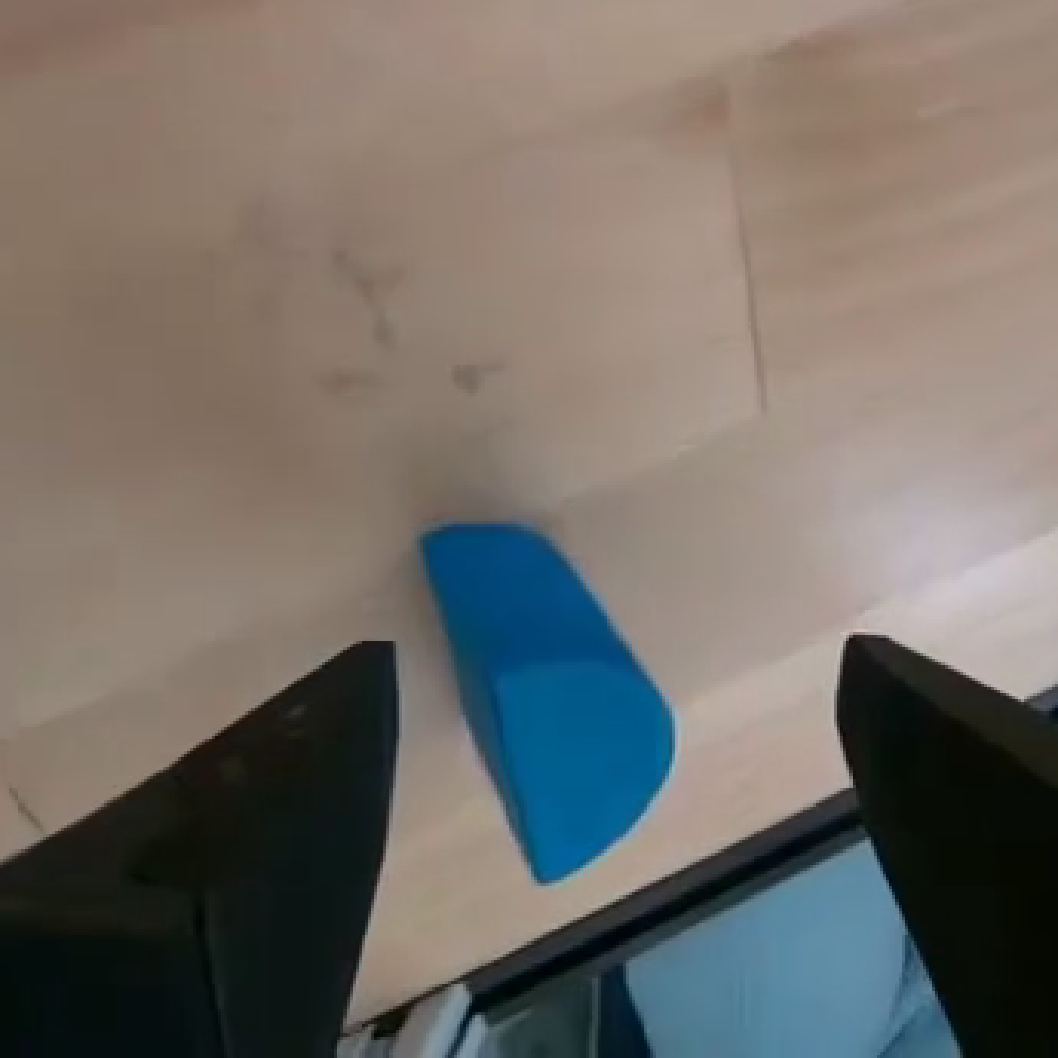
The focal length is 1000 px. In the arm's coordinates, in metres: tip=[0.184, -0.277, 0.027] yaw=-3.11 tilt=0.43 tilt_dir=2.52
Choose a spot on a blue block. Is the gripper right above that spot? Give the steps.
Blue block: at (550, 734)
Spot straight below the gripper: (578, 639)
Error right in the image ≈ -0.004 m
Error up in the image ≈ -0.011 m
Image right, in the arm's axes = (cos(yaw), sin(yaw)) = (cos(-3.11), sin(-3.11)) = (-1.000, -0.032)
Image up, in the arm's axes = (-sin(yaw), cos(yaw)) = (0.032, -1.000)
Move = error right * image right + error up * image up = -0.004 * (-1.000, -0.032) + (-0.011) * (0.032, -1.000) = (0.004, 0.011) m
Target = tip + move = (0.184, -0.277) + (0.004, 0.011) = (0.188, -0.266) m
Distance to move = sqrt(0.004^2 + 0.011^2) = 0.012 m
Lined up (within 0.02 m)? 0.012 < 0.02, so yes
